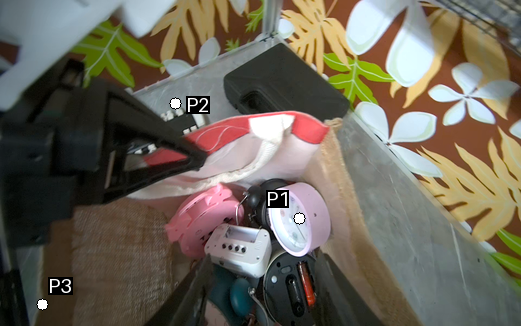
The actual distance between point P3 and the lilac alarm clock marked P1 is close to 8.8 inches.
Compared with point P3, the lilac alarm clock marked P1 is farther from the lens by 5.0 inches.
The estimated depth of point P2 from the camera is 17.5 inches.
